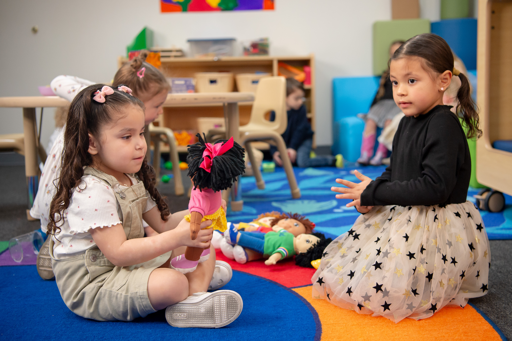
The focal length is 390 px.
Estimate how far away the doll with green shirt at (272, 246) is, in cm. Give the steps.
Edges: (224, 232), (316, 242)
True size ≈ 29.0 cm
Apparent size = sqrt((316 - 224)^2 + (242 - 232)^2) = 93 px
Distance = focal length * true size / apparent size = 390 * 29.0 / 93 = 121.6 cm
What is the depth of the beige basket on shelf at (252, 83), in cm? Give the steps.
Edges: (235, 76), (271, 75)
True size ≈ 31.9 cm
Apparent size = sqrt((271 - 235)^2 + (76 - 75)^2) = 36 px
Distance = focal length * true size / apparent size = 390 * 31.9 / 36 = 345.6 cm
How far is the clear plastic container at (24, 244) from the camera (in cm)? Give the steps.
Edges: (10, 253), (45, 238)
True size ≈ 12.9 cm
Apparent size = sqrt((45 - 10)^2 + (253 - 238)^2) = 38 px
Distance = focal length * true size / apparent size = 390 * 12.9 / 38 = 132.4 cm
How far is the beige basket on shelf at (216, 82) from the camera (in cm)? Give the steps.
Edges: (195, 82), (233, 82)
True size ≈ 34.3 cm
Apparent size = 233 - 195 = 38 px
Distance = focal length * true size / apparent size = 390 * 34.3 / 38 = 352.0 cm
